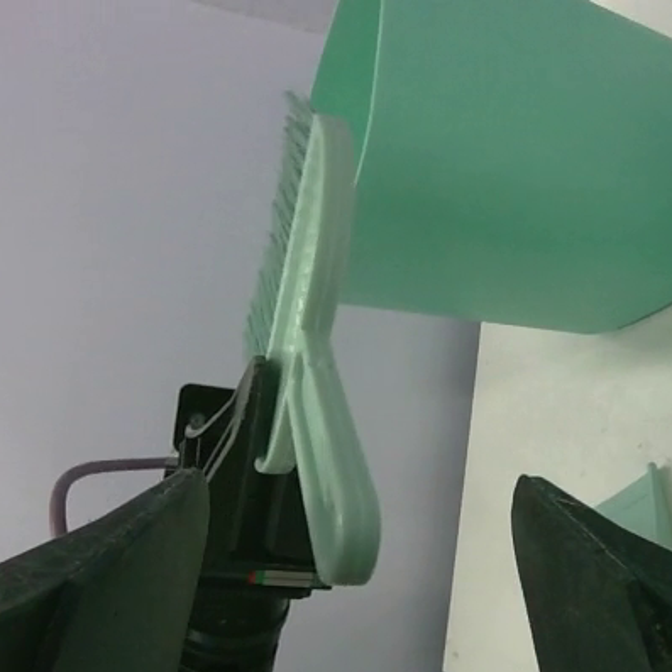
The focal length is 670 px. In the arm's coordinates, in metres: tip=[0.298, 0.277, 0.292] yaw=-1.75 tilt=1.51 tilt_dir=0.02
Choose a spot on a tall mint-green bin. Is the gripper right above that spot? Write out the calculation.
Tall mint-green bin: pixel (549, 153)
Going straight down, the gripper lands at: (360, 487)
Gap right in the picture: about -0.085 m (measured in the arm's xy plane; from this camera angle, the point appears right of the landing spot)
Gap up in the picture: about 0.248 m
Picture right, in the arm's axes = (cos(yaw), sin(yaw)) = (cos(-1.75), sin(-1.75)) = (-0.178, -0.984)
Picture up, in the arm's axes = (-sin(yaw), cos(yaw)) = (0.984, -0.178)
Move = gap right * picture right + gap up * picture up = -0.085 * (-0.178, -0.984) + 0.248 * (0.984, -0.178) = (0.259, 0.039) m
Target = tip + move = (0.298, 0.277) + (0.259, 0.039) = (0.557, 0.316) m
Distance to move = sqrt(0.259^2 + 0.039^2) = 0.262 m
Lined up (within 0.02 m)? 0.262 >= 0.02, so no
